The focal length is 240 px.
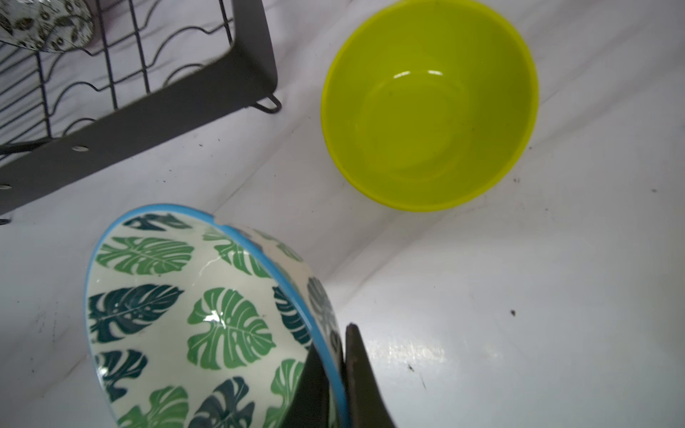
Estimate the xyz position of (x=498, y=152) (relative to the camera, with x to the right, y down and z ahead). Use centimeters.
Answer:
(8.9, -2.6, 12.9)

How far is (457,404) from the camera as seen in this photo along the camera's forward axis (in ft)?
0.546

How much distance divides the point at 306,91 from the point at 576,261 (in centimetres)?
22.3

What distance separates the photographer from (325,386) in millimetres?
69

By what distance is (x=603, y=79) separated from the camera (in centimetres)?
15.2

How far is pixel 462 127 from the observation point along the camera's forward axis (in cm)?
16.1

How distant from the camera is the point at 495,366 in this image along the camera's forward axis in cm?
16.2

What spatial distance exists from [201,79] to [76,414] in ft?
1.159

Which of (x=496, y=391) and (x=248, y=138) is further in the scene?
(x=248, y=138)

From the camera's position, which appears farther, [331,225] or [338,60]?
[331,225]

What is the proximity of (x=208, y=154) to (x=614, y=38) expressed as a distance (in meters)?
0.308

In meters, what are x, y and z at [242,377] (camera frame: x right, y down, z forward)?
(-0.049, 0.088, 0.130)

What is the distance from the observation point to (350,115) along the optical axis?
0.541ft

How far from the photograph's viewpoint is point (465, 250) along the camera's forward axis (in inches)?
6.68

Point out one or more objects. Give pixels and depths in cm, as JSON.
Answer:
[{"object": "smooth lime green bowl", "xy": [430, 111], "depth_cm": 16.8}, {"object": "green-leaf bowl", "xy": [184, 315], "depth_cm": 13.0}]

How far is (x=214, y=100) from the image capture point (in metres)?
0.172

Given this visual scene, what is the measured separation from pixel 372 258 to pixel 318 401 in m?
0.127

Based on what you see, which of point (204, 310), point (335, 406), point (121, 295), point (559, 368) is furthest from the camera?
point (559, 368)
